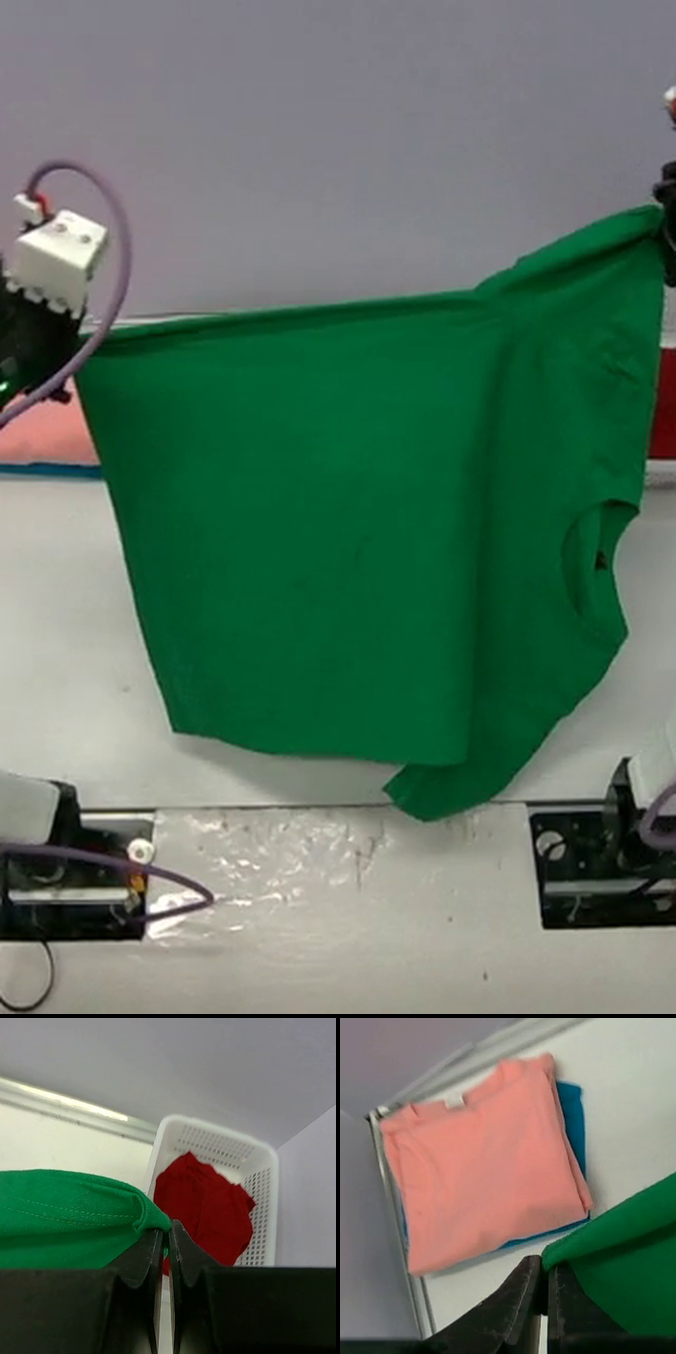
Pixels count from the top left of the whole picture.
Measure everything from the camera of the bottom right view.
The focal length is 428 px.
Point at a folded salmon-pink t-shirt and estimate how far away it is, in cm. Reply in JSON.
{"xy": [485, 1162], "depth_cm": 51.4}
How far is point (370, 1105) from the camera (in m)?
0.665
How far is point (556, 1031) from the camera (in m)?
0.576
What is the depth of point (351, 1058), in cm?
56.9
